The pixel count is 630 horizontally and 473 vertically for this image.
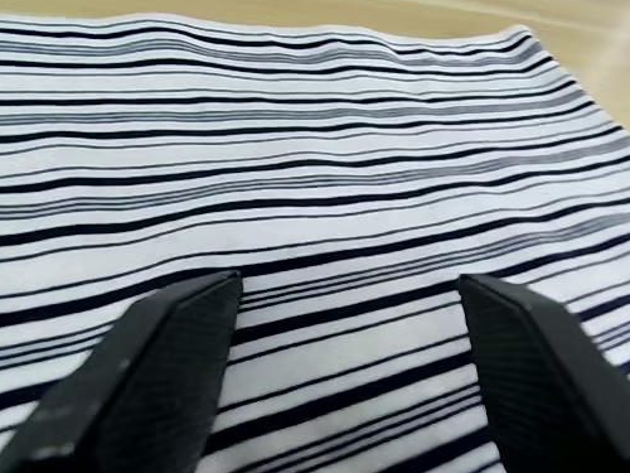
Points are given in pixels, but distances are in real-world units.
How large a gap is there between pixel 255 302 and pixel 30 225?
6.8 centimetres

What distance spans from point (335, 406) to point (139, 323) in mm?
54

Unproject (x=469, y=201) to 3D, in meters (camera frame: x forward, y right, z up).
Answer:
(0.149, 0.062, 0.014)

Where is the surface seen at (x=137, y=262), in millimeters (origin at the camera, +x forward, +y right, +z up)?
(114, -50, -8)

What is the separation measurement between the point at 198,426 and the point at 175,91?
127mm

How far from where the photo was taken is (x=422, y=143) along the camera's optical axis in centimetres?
16.7

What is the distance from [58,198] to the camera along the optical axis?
0.122 m

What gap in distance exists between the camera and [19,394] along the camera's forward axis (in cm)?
9.4

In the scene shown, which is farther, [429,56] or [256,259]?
[429,56]

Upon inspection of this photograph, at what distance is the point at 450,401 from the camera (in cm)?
10.0

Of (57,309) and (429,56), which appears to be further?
(429,56)

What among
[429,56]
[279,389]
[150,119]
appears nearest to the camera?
[279,389]

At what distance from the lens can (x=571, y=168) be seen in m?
0.173

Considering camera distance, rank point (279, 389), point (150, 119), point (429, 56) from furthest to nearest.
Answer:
1. point (429, 56)
2. point (150, 119)
3. point (279, 389)

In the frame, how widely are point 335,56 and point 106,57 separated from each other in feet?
0.326

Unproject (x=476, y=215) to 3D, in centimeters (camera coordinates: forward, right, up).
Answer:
(14.5, 6.3, 0.8)

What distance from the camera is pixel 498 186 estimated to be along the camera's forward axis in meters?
0.158

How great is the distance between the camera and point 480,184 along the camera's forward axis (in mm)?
157

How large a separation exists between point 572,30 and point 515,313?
0.999 feet

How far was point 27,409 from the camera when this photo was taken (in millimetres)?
92

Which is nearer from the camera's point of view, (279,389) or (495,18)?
(279,389)

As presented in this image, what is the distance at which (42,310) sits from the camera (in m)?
0.103

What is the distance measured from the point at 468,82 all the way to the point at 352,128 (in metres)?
0.088
